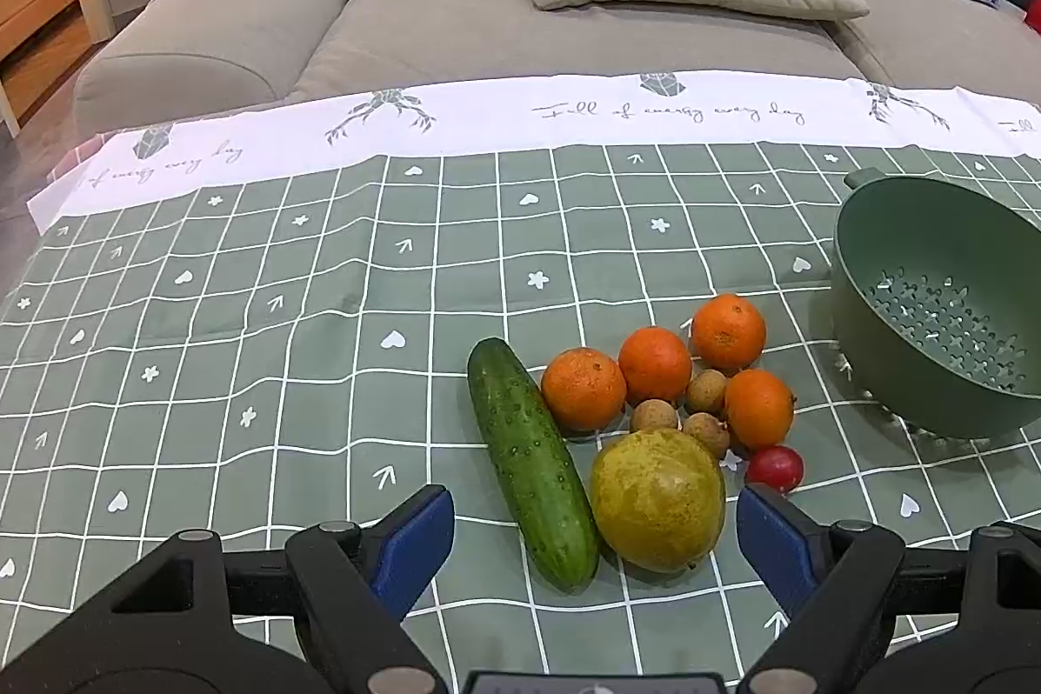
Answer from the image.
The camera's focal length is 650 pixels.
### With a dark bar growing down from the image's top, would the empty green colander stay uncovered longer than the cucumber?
no

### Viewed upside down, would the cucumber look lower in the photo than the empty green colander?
no

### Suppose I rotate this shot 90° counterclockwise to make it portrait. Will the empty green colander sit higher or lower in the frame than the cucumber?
higher

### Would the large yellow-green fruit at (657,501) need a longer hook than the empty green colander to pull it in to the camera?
no

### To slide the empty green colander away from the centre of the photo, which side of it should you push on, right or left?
left

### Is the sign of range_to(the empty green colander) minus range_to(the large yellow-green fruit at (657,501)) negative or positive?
positive

